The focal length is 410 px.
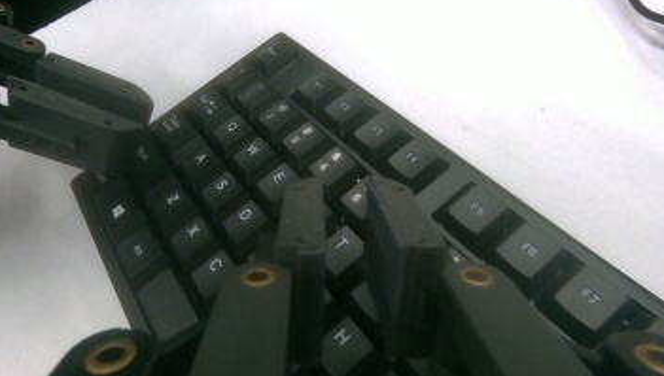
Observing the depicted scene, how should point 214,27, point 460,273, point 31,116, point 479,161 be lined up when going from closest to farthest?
point 460,273 < point 31,116 < point 479,161 < point 214,27

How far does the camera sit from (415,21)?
22.5cm

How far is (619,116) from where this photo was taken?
6.73 inches

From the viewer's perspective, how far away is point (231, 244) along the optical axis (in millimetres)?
148

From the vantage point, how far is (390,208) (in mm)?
90

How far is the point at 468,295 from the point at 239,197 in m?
0.107

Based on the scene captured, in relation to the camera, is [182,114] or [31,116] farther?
[182,114]

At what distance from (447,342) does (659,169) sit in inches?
5.28

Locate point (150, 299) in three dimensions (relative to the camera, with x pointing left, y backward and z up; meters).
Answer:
(0.064, -0.141, -0.039)

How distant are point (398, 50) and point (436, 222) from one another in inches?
4.45

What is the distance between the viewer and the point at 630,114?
0.559 feet

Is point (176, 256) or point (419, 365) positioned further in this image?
point (176, 256)

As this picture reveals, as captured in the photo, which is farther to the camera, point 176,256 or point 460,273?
point 176,256

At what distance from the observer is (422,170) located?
0.475 feet

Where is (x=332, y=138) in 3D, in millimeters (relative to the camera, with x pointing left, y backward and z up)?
(0, -164, 20)

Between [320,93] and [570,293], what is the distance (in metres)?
0.115

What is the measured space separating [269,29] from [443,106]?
0.394 feet

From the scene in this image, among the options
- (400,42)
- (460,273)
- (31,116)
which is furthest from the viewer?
(400,42)

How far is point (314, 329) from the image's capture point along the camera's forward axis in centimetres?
7.5

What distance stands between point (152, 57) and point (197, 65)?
0.121ft

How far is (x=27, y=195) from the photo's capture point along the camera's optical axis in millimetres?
205

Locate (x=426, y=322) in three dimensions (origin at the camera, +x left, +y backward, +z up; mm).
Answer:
(-18, -79, -25)

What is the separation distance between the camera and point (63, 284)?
0.172 m
